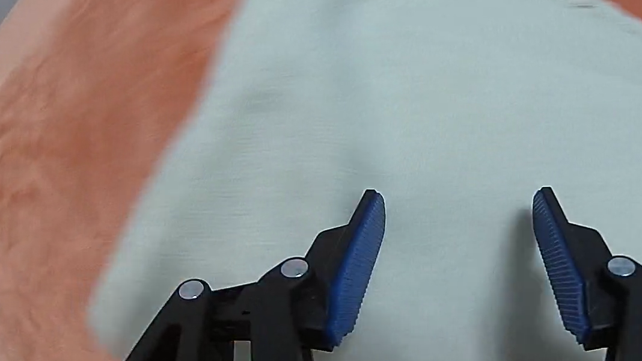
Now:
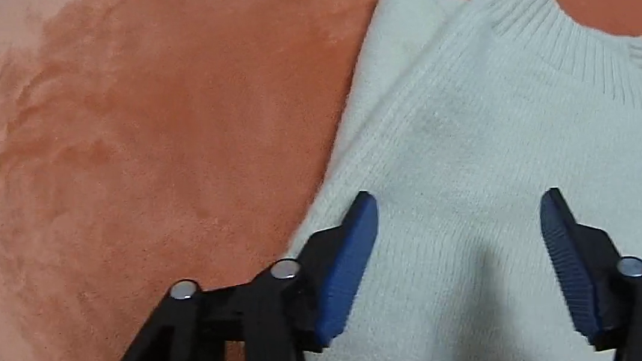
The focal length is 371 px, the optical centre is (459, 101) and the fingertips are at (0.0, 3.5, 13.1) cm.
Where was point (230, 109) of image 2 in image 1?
[118, 135]
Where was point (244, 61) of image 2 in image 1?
[131, 88]
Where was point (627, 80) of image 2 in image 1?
[561, 27]
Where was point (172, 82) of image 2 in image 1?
[79, 120]
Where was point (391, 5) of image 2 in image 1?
[247, 3]
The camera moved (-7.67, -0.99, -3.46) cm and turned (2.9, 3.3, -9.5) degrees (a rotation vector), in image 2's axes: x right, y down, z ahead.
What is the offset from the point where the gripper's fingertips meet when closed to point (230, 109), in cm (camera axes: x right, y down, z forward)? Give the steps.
Same point in image 1: (118, 135)
Lens distortion: too large to triangulate
Depth by eye ~ 15.5 cm
Right of the camera ~ -11.1 cm
Down from the camera ~ 0.4 cm
From the fingertips = (right, down, depth) - fingertips = (-11.1, 0.4, 15.5) - (0.0, 3.5, 13.1) = (-11.1, -3.1, 2.4) cm
Would the fingertips close on that exact spot? no
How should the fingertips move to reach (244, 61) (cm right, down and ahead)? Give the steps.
Same point in image 1: (131, 88)
Lens distortion: too large to triangulate
Depth by eye ~ 17.0 cm
Right of the camera ~ -11.2 cm
Down from the camera ~ -2.1 cm
From the fingertips = (right, down, depth) - fingertips = (-11.2, -2.1, 17.0) - (0.0, 3.5, 13.1) = (-11.2, -5.6, 3.9) cm
Would the fingertips close on that exact spot? no
